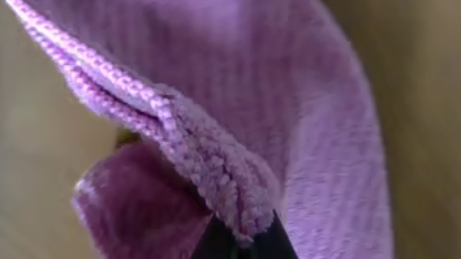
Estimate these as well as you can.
(1) From the wrist cam's point of view, where is the soft lilac terry cloth near [219, 50] relative to the gripper's aim, horizontally and vertically?
Solution: Left by 1.1 cm, then up by 0.9 cm.
(2) Determine the axial distance between the fingertips and the soft lilac terry cloth near [219, 50].
Solution: 10.3 cm.
